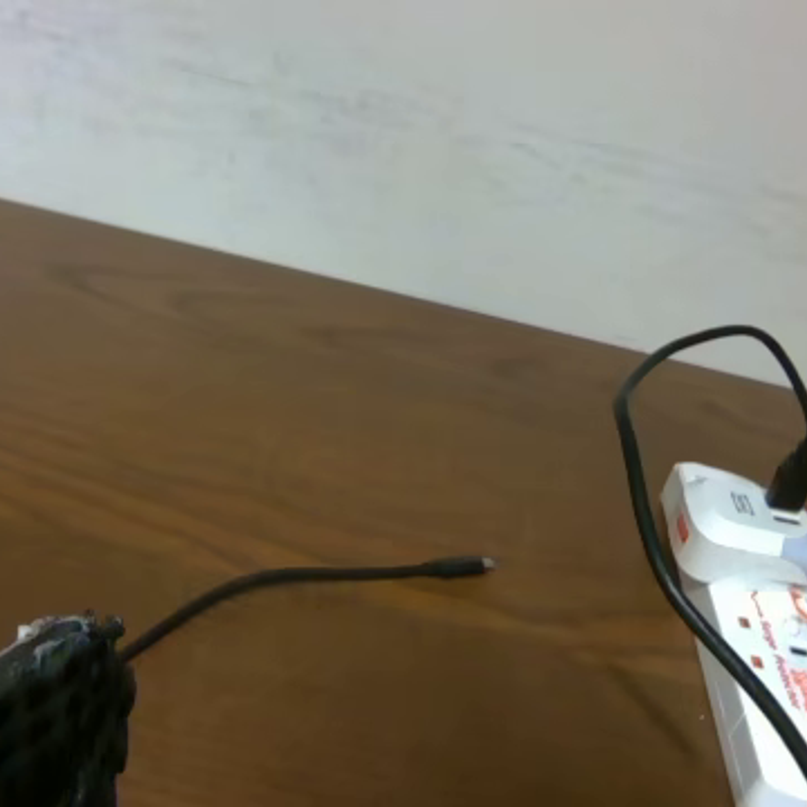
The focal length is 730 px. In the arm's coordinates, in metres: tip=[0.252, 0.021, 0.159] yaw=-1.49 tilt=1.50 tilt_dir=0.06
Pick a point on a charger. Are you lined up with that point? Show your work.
Charger: at (460, 568)
Where the gripper would land if it went straight down: below the image
Offset right in the image ≈ 0.034 m
Offset up in the image ≈ 0.196 m
Image right, in the arm's axes = (cos(yaw), sin(yaw)) = (cos(-1.49), sin(-1.49)) = (0.081, -0.997)
Image up, in the arm's axes = (-sin(yaw), cos(yaw)) = (0.997, 0.081)
Move = offset right * image right + offset up * image up = 0.034 * (0.081, -0.997) + 0.196 * (0.997, 0.081) = (0.198, -0.018) m
New position = tip + move = (0.252, 0.021) + (0.198, -0.018) = (0.450, 0.003) m
Distance to move = sqrt(0.198^2 + (-0.018)^2) = 0.199 m
Lined up (within 0.02 m)? 0.199 >= 0.02, so no
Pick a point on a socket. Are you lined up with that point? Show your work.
Socket: at (774, 648)
Where the gripper would land if it went straight down: below the image
Offset right in the image ≈ 0.165 m
Offset up in the image ≈ 0.153 m
Image right, in the arm's axes = (cos(yaw), sin(yaw)) = (cos(-1.49), sin(-1.49)) = (0.081, -0.997)
Image up, in the arm's axes = (-sin(yaw), cos(yaw)) = (0.997, 0.081)
Move = offset right * image right + offset up * image up = 0.165 * (0.081, -0.997) + 0.153 * (0.997, 0.081) = (0.166, -0.152) m
New position = tip + move = (0.252, 0.021) + (0.166, -0.152) = (0.418, -0.131) m
Distance to move = sqrt(0.166^2 + (-0.152)^2) = 0.225 m
Lined up (within 0.02 m)? 0.225 >= 0.02, so no
